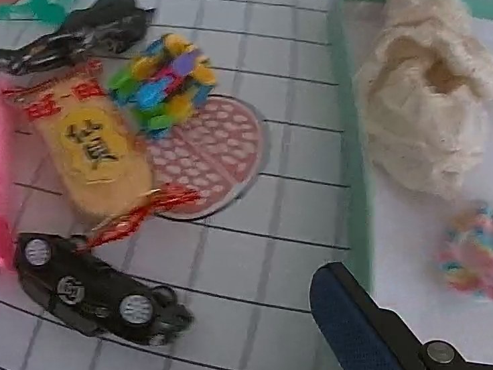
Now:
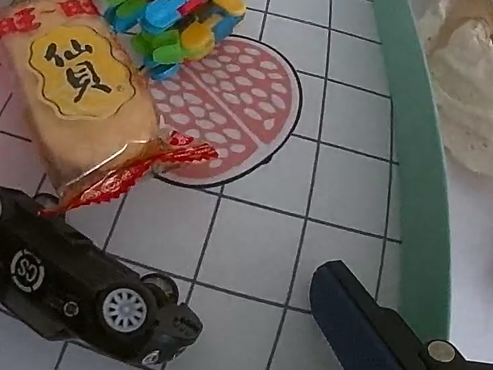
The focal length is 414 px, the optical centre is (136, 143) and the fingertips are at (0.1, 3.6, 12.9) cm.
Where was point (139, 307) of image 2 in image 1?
[146, 306]
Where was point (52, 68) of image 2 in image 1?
[73, 145]
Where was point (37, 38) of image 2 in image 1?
[59, 121]
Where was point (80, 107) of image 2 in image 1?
[97, 174]
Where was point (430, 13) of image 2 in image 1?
[369, 60]
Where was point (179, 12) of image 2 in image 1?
[164, 92]
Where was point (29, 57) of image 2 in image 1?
[56, 137]
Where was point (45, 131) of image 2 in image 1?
[73, 192]
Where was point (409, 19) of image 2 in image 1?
[349, 69]
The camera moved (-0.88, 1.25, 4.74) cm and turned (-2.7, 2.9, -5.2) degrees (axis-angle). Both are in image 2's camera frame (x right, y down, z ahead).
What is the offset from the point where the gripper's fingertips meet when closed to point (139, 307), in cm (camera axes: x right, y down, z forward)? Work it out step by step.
In image 1: (146, 306)
Lens distortion: small
With the camera's turn undone = (146, 306) rotated by (2.7, -2.9, 5.2) degrees = (111, 283)
Disparity in x = 111 - 139 = -28 px
Pixels from centre = 111 - 136 = -25 px
Depth = (focal length * move right - pixels from centre * move ahead) / disparity = (414 * (-0.88) - (-25) * 4.74) / (-28) = (-364.32 - (-118.5)) / (-28) = -245.82 / (-28) = 8.8 cm
Right of the camera ~ 0.1 cm
Down from the camera ~ 3.7 cm
From the fingertips = (right, down, depth) - fingertips = (0.1, 3.7, 8.8) - (0.1, 3.6, 12.9) = (0.0, 0.1, -4.1) cm
Between the fingers? maybe
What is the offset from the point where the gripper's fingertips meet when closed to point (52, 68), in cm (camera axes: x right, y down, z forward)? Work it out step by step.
In image 1: (73, 145)
Lens distortion: small
With the camera's turn undone = (73, 145) rotated by (2.7, -2.9, 5.2) degrees = (52, 119)
Disparity in y = 119 - 68 = 51 px
Pixels from centre = 119 - 143 = -24 px
Depth = (focal length * move down - pixels from centre * move ahead) / disparity = (414 * 1.25 - (-24) * 4.74) / 51 = (517.5 - (-113.76)) / 51 = 631.26 / 51 = 12.4 cm
Right of the camera = (x - centre x) * depth / focal length = (52 - 136) * 12.4 / 414 = -2.5 cm
Down from the camera = (y - centre y) * depth / focal length = (68 - 143) * 12.4 / 414 = -2.2 cm
From the fingertips = (right, down, depth) - fingertips = (-2.5, -2.2, 12.4) - (0.1, 3.6, 12.9) = (-2.6, -5.8, -0.5) cm
Between the fingers? no
